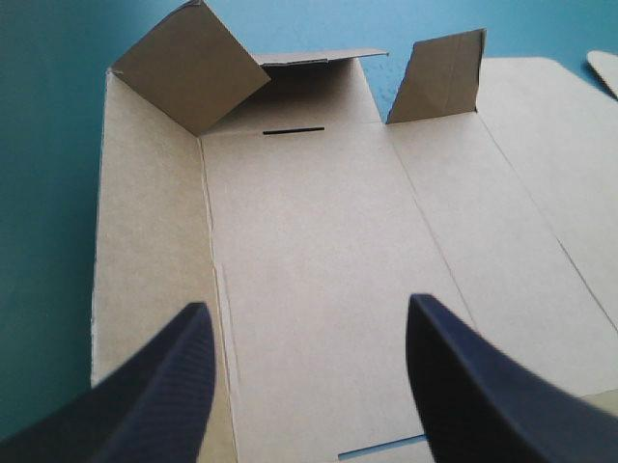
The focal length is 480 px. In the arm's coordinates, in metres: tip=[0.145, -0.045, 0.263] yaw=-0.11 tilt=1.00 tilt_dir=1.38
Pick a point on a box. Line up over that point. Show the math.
Box: at (261, 195)
Where the gripper would land: below the picture
Offset right in the picture ≈ -0.013 m
Offset up in the picture ≈ 0.202 m
Picture right, in the arm's axes = (cos(yaw), sin(yaw)) = (cos(-0.11), sin(-0.11)) = (0.994, -0.110)
Picture up, in the arm's axes = (-sin(yaw), cos(yaw)) = (0.110, 0.994)
Move = offset right × picture right + offset up × picture up = -0.013 × (0.994, -0.110) + 0.202 × (0.110, 0.994) = (0.009, 0.202) m
Goal = tip + move = (0.145, -0.045) + (0.009, 0.202) = (0.154, 0.157) m
Length of the move = √(0.009² + 0.202²) = 0.202 m
Lined up to begin with (within 0.02 m)? 0.202 ≥ 0.02, so no
